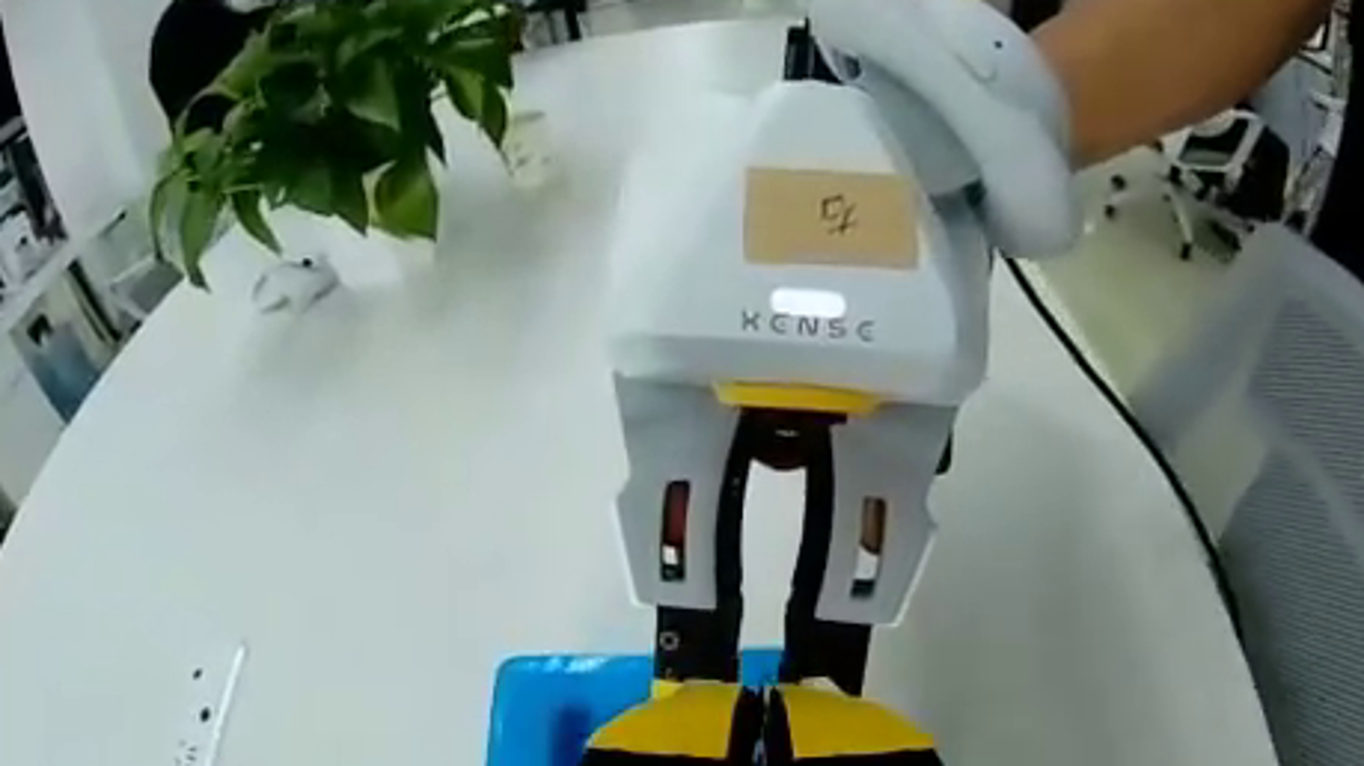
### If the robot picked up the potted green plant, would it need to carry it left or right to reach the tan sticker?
right

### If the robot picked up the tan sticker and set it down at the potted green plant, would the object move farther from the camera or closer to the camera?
farther

